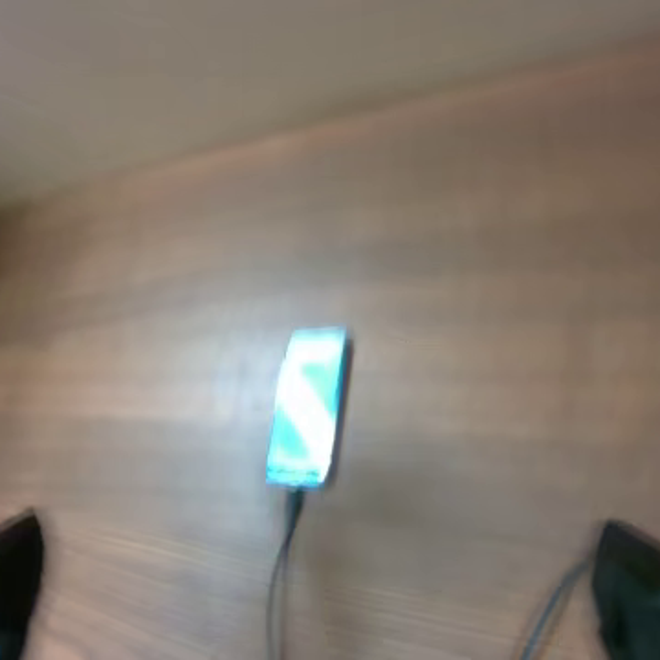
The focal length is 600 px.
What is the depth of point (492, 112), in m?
0.605
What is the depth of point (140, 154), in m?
0.858
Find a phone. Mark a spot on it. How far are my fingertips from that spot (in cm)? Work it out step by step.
Where the fingertips would meet: at (317, 546), depth ≈ 9.5 cm
Phone: at (314, 369), depth ≈ 59.2 cm
Forward = object depth − fingertip depth = 59.2 − 9.5 = 49.7 cm
Right of the fingertips ≈ -0.4 cm
Down from the fingertips ≈ 0.6 cm
Distance = √(forward² + right² + down²) = √(49.7² + (-0.4)² + 0.6²) = 49.7 cm
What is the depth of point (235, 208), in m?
0.747
